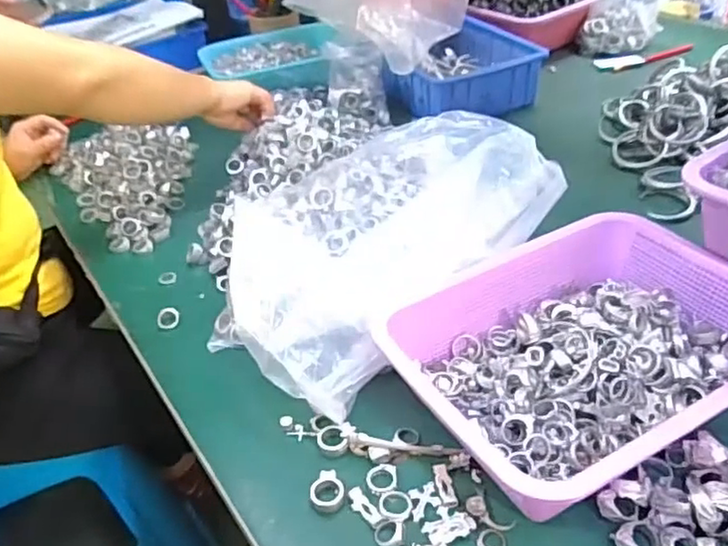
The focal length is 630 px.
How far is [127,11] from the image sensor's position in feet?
4.07

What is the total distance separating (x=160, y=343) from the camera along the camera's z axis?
636mm

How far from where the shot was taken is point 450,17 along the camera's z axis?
1.06m

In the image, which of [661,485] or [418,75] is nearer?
[661,485]

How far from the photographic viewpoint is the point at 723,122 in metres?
0.85

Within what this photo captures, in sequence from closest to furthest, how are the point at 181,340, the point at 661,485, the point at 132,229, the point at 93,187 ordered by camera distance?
the point at 661,485, the point at 181,340, the point at 132,229, the point at 93,187

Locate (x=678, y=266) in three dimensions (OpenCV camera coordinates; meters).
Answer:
(0.283, -0.005, 0.574)

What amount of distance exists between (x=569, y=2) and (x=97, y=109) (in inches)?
32.82

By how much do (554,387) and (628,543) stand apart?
132 millimetres

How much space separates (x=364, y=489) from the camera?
474mm

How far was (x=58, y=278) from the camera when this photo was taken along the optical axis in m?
0.89

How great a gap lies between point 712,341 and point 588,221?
152mm

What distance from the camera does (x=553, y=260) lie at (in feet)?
1.96

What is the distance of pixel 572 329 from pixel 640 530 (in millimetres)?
174

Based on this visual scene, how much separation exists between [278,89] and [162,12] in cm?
35.1

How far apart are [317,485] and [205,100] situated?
1.836ft

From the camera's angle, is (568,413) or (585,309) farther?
(585,309)

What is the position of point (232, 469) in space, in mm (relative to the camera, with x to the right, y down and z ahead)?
(-106, 159, 501)

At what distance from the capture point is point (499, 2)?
115.1 cm

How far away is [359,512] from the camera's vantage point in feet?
1.51

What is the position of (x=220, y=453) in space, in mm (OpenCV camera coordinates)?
(-119, 150, 516)

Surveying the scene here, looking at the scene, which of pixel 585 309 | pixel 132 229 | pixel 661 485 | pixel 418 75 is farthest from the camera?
pixel 418 75

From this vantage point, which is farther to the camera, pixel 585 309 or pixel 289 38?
pixel 289 38
